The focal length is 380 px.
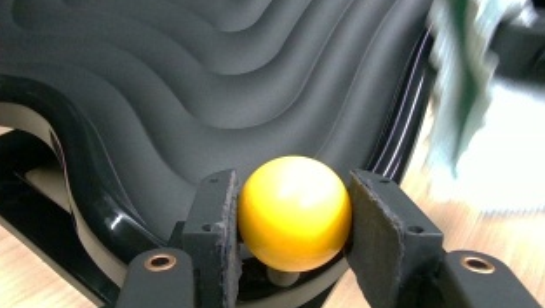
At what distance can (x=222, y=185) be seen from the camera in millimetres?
96

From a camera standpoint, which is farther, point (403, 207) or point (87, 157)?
point (87, 157)

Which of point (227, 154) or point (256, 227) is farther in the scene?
point (227, 154)

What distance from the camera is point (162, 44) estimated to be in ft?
0.609

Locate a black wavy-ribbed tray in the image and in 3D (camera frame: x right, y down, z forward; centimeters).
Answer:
(180, 53), at (-4.5, -4.8, 18.4)

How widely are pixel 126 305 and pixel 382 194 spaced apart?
0.059m

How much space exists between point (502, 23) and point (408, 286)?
0.145 metres

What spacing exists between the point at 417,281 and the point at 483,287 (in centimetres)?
1.3

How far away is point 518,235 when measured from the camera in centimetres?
30.9

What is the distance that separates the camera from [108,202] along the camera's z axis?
109mm

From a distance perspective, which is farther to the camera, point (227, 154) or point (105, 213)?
point (227, 154)

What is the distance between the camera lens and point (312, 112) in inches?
6.93

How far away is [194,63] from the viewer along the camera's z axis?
181 mm

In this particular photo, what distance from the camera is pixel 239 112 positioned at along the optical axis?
0.170m

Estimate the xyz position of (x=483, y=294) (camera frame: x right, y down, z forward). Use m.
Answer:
(0.034, 0.023, 0.060)

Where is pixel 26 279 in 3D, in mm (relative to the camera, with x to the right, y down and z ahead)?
(-144, 73, 212)

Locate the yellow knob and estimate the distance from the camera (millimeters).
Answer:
(293,213), 89 millimeters

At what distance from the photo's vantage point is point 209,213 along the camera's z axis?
0.268ft
